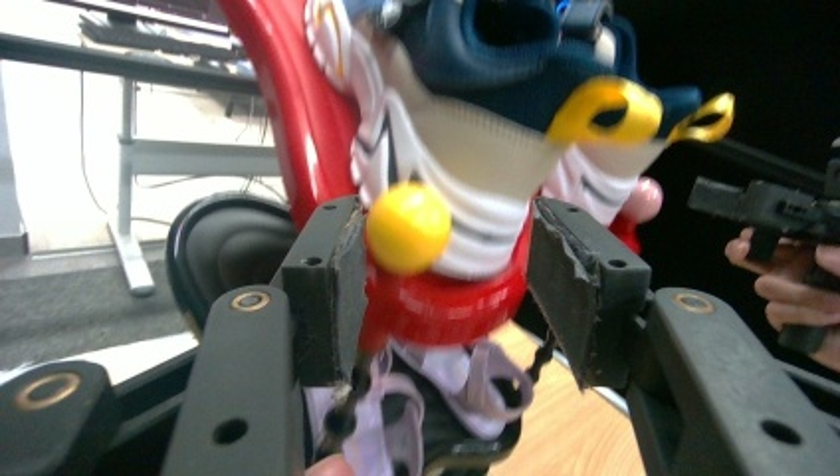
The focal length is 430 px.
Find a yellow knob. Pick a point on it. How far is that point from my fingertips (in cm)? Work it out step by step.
Where the fingertips would meet: at (459, 262), depth ≈ 11.2 cm
Yellow knob: at (411, 227), depth ≈ 14.7 cm
Forward = object depth − fingertip depth = 14.7 − 11.2 = 3.5 cm
Right of the fingertips ≈ -1.3 cm
Down from the fingertips ≈ -1.0 cm
Distance = √(forward² + right² + down²) = √(3.5² + (-1.3)² + (-1.0)²) = 3.9 cm
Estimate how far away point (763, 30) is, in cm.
116.1
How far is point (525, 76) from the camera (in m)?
0.158
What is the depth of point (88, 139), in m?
1.560
